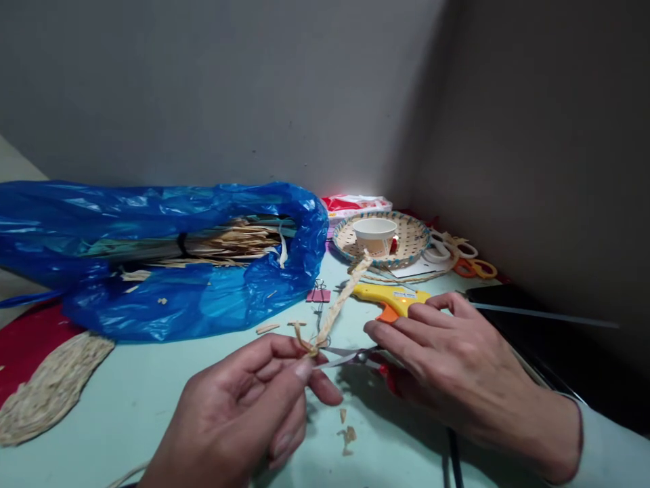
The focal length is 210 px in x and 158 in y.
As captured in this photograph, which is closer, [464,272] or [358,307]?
[358,307]

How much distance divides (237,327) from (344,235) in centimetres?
27.5

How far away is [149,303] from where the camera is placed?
0.954 ft

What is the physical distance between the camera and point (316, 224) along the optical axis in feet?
0.982

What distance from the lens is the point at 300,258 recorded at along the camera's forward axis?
30.6cm

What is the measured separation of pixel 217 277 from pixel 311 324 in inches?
7.69

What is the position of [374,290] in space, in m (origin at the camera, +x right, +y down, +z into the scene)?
(0.067, 0.084, 0.281)

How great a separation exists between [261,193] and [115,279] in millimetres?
292

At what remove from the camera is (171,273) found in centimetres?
35.1

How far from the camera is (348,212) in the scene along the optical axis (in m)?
0.469

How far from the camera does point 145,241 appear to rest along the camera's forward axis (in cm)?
37.0

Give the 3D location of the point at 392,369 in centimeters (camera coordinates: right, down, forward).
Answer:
(5.0, 12.3, 15.3)

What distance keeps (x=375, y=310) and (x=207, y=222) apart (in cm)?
31.1

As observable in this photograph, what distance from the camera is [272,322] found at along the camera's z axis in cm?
26.7

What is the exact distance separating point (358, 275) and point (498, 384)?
125 mm

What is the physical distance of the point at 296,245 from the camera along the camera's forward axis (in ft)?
1.016

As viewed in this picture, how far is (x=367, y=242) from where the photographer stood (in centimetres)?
34.8

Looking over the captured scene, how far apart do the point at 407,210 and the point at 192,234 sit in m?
0.496

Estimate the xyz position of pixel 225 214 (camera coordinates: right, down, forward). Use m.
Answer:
(-0.162, -0.066, 0.356)
